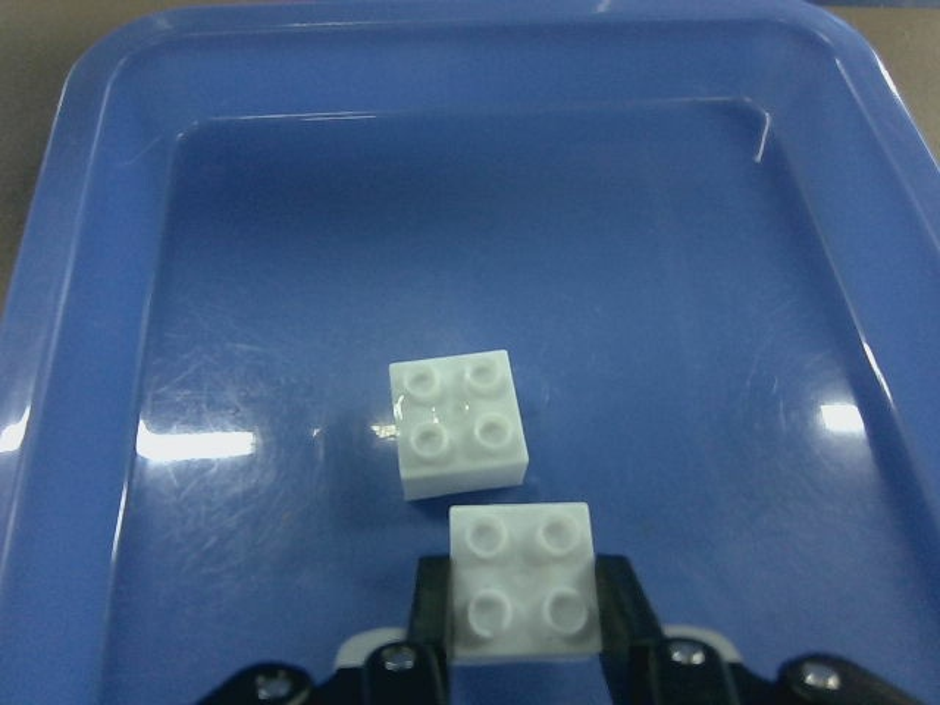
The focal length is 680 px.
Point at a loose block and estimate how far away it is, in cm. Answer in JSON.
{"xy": [457, 425], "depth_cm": 17.1}
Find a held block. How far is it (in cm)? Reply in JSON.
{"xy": [523, 585], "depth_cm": 14.5}
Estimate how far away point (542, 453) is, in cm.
19.0
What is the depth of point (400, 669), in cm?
11.0
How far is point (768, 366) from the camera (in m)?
0.205
